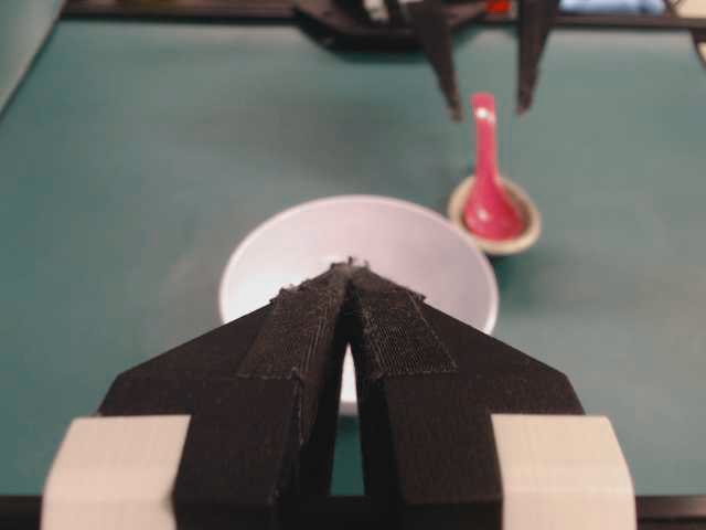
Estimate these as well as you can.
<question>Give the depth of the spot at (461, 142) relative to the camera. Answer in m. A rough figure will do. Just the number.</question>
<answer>0.55</answer>
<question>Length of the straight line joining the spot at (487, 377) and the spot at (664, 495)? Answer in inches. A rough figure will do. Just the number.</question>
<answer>13</answer>
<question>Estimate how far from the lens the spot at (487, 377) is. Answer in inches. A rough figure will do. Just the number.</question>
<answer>3</answer>
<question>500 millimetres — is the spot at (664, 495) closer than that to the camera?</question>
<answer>Yes</answer>
